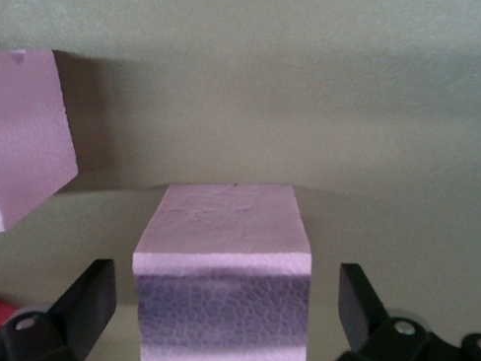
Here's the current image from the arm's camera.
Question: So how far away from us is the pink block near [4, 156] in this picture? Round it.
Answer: About 0.13 meters.

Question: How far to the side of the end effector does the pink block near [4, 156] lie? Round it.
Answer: 0.07 meters left.

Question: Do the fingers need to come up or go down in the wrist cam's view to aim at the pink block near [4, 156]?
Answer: Up.

